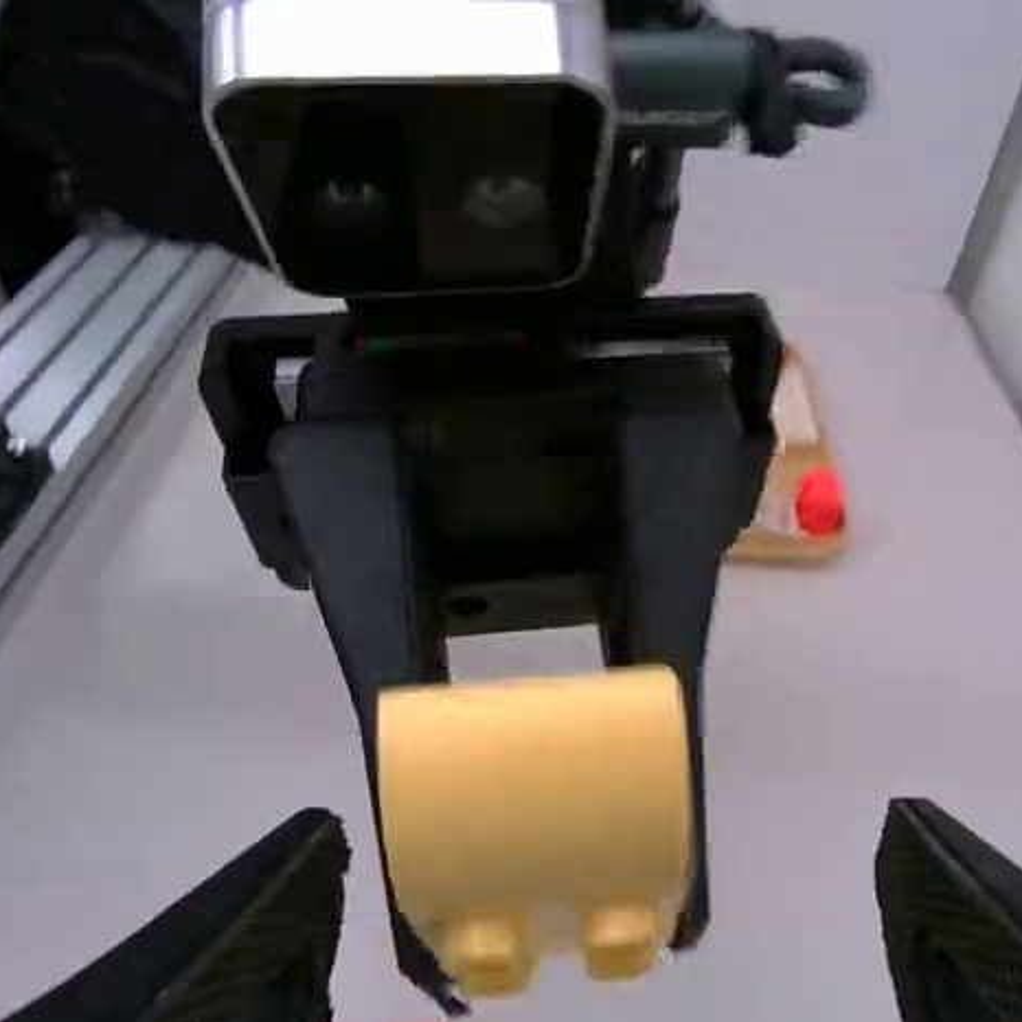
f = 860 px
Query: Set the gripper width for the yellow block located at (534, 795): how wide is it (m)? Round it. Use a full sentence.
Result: Side to side, the width of the yellow block located at (534, 795) is about 0.03 m.
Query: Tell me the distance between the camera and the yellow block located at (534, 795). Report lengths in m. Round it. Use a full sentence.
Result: Looking through the camera, the yellow block located at (534, 795) is about 0.09 m away.
